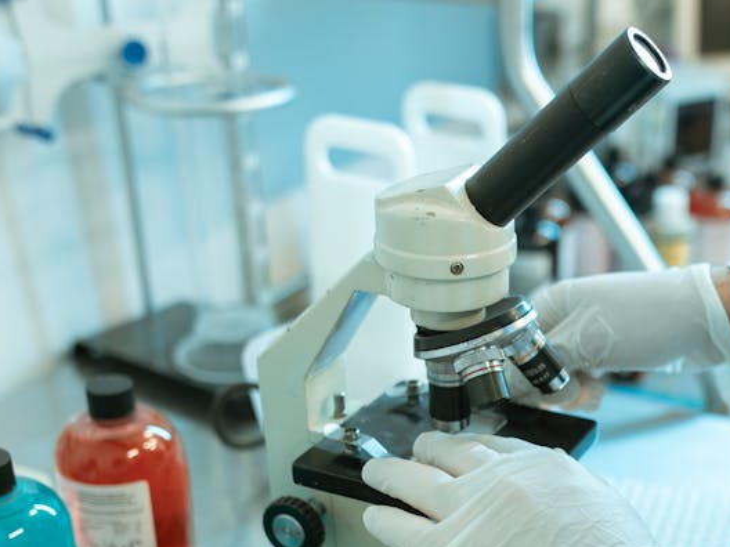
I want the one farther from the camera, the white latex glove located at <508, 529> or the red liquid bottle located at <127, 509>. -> I'd go with the red liquid bottle.
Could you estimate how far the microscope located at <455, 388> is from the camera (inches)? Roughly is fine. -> 34 in, roughly.
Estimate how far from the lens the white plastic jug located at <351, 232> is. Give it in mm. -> About 1181 mm.
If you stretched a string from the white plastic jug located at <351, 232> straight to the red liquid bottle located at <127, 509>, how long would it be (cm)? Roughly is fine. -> I get 33 cm.
